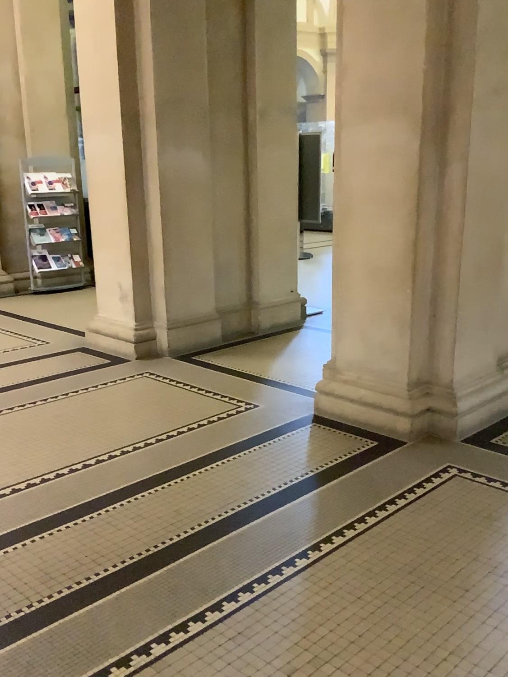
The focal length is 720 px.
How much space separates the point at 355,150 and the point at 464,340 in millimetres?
1253

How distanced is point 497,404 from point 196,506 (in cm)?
208

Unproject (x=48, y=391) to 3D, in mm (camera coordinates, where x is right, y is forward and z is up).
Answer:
(-1411, 4956, -363)

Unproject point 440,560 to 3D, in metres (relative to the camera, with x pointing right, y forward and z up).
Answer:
(0.74, 2.81, -0.88)

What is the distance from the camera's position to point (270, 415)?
14.8 feet

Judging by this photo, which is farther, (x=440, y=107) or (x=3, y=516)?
(x=440, y=107)

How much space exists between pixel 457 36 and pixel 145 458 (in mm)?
2751

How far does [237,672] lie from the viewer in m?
2.20

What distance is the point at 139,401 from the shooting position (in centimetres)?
477

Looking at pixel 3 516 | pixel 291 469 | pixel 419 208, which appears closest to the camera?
pixel 3 516

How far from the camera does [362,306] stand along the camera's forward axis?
4220mm

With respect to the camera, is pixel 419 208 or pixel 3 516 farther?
pixel 419 208

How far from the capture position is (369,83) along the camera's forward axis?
386 cm

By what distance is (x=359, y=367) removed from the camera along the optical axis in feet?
14.1

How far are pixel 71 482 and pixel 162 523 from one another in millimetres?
662

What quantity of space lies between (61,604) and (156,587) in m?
0.34

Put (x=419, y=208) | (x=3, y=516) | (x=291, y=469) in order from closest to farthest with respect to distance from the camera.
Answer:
(x=3, y=516) → (x=291, y=469) → (x=419, y=208)

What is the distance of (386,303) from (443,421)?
758 mm

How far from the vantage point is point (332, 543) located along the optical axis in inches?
117

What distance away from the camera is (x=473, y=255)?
413 centimetres

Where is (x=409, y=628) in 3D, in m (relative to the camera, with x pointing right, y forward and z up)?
(0.53, 2.39, -0.98)

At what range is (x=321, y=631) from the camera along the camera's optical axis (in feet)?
7.84
